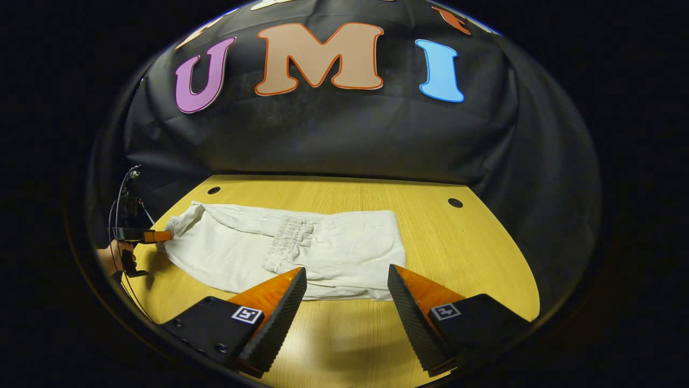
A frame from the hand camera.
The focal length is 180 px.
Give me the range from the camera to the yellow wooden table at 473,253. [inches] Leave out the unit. 12
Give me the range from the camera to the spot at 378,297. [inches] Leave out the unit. 9
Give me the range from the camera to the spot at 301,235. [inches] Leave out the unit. 13
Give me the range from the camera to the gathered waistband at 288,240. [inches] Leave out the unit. 12
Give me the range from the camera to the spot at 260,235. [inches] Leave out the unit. 14
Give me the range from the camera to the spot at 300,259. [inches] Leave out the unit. 11
